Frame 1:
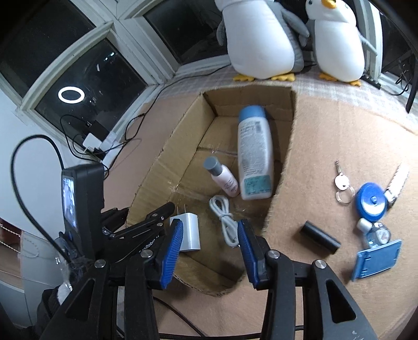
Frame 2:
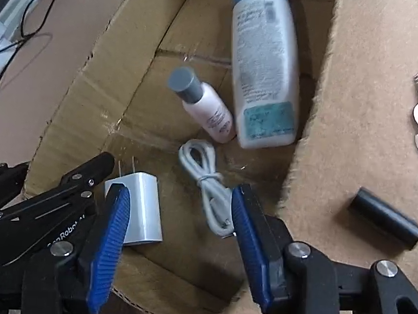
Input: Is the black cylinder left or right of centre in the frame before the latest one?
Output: right
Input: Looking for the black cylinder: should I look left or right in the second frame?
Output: right
